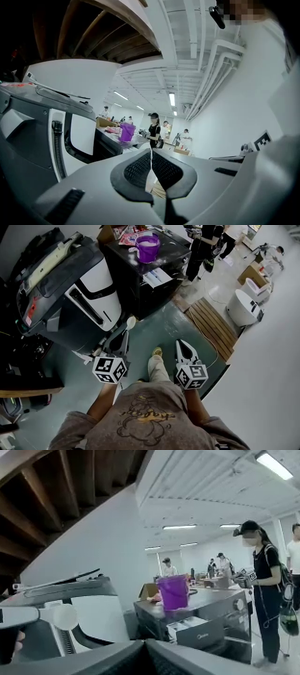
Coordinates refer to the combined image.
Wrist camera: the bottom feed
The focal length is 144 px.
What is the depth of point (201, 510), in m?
3.786
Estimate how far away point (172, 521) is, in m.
4.307
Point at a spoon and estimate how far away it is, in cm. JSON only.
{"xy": [63, 614], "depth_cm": 23.0}
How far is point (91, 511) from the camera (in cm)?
183.9
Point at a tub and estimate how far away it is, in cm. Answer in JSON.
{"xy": [175, 590], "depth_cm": 70.9}
